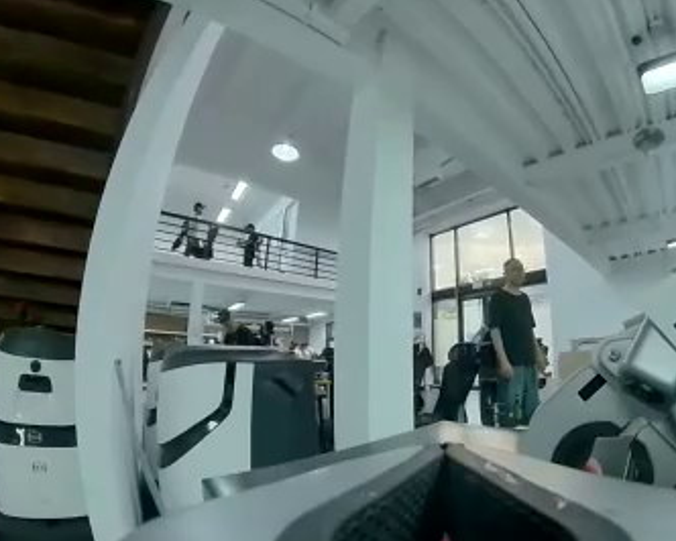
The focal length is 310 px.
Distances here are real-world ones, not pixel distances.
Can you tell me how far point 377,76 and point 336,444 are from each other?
1.674 metres

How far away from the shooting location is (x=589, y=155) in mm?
1750

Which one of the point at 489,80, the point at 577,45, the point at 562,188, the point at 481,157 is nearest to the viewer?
the point at 577,45

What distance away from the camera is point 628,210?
8.066 ft

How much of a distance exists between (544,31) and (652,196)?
2.475m

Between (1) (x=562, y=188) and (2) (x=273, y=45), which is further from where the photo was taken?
(1) (x=562, y=188)

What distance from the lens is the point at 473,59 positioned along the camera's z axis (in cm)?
143.8

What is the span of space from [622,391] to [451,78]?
79.26 inches

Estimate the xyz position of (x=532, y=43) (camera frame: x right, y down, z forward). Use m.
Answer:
(0.929, -1.259, 1.211)

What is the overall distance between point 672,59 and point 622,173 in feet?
5.520

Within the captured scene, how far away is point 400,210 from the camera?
4.137 ft

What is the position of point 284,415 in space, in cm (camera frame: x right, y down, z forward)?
(-25.9, 62.4, 130.2)

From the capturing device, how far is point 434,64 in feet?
5.040

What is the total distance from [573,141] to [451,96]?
1114mm

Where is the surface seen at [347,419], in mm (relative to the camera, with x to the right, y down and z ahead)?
(12, 571, 1121)

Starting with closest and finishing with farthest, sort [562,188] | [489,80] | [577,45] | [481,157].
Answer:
[577,45], [489,80], [481,157], [562,188]

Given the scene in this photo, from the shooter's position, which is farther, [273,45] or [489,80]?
[489,80]

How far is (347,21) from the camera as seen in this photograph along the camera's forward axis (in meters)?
1.208

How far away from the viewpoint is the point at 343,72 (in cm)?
142.6

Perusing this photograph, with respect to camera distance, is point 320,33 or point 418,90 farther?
point 418,90

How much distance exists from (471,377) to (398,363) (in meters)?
1.356

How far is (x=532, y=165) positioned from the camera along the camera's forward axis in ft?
7.121

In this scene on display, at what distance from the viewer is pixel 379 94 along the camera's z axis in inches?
52.43
